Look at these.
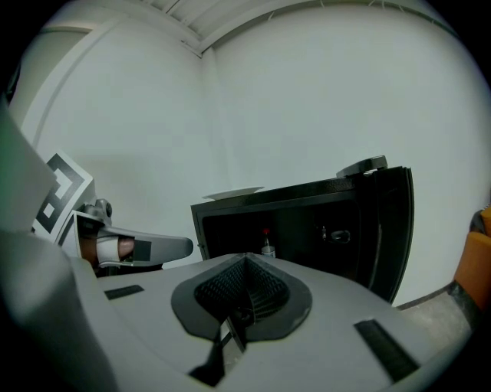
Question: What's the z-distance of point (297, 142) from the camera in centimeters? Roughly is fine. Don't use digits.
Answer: fifty centimetres

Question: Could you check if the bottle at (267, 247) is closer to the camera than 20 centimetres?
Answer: nope

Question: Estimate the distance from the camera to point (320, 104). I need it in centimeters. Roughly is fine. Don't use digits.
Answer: forty-one centimetres

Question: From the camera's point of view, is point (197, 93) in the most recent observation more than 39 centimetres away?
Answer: yep

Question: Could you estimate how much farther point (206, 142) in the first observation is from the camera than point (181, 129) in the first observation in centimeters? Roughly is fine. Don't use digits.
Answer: fifteen centimetres

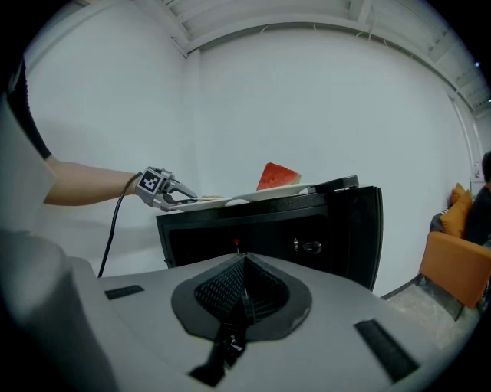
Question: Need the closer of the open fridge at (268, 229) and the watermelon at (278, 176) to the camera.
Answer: the watermelon

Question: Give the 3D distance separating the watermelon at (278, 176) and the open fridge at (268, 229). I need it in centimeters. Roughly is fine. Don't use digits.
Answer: thirty-two centimetres

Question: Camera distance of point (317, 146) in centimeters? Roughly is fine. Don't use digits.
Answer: fifty centimetres

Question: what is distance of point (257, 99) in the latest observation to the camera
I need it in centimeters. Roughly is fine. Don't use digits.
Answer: fifty-six centimetres

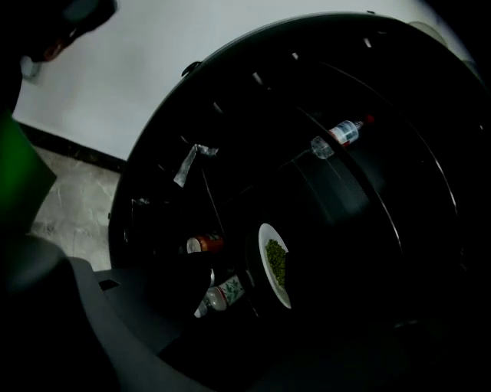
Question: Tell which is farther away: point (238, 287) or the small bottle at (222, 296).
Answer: point (238, 287)

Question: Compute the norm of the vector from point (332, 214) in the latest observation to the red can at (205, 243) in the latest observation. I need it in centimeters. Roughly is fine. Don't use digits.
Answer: thirty-one centimetres

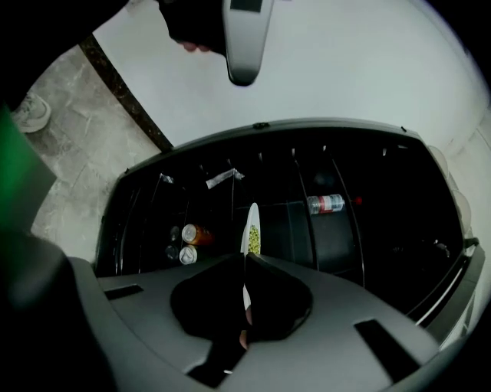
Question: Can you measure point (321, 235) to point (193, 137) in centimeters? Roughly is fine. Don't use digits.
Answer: sixty-eight centimetres

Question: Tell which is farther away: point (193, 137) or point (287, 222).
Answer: point (193, 137)

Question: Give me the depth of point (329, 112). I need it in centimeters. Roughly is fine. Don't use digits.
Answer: thirty-eight centimetres

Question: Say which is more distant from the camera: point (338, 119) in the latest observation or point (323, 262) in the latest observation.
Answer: point (323, 262) in the latest observation

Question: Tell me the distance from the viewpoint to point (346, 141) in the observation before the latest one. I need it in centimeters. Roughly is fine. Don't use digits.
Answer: twenty-two centimetres

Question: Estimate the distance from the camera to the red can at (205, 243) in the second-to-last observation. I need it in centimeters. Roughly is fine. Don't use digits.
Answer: twenty-five centimetres

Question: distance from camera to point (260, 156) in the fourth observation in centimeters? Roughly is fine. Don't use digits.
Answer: twenty-three centimetres

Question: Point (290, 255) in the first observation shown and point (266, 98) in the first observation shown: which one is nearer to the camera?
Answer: point (290, 255) in the first observation shown

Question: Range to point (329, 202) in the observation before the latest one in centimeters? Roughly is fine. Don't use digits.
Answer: twenty-five centimetres

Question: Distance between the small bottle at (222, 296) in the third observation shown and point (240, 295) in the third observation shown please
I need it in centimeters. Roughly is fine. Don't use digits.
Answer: five centimetres

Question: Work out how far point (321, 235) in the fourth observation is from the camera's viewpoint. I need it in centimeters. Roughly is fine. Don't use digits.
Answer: thirty-five centimetres

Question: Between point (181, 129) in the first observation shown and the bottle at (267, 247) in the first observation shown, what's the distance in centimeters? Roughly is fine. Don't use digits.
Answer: eighty-one centimetres

